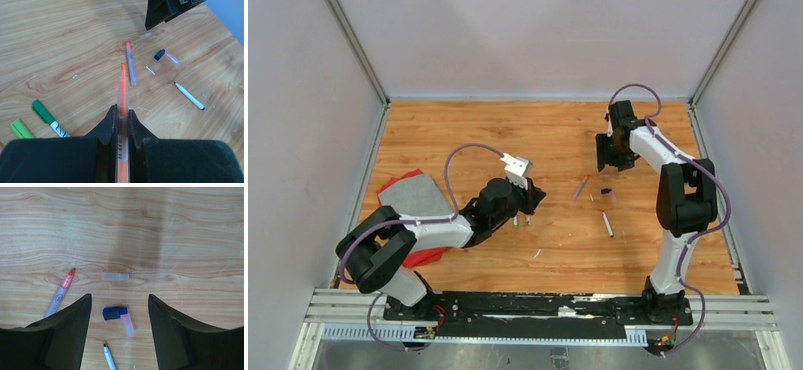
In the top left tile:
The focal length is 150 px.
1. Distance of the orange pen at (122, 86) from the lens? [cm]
I'd estimate 13.2 cm.
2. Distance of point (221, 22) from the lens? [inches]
The camera is 19.8 in from point (221, 22).
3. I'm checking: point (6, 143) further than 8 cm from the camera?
yes
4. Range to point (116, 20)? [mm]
The depth is 343 mm.
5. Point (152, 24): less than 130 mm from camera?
no
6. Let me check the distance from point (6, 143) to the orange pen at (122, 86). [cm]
18.2 cm or so.
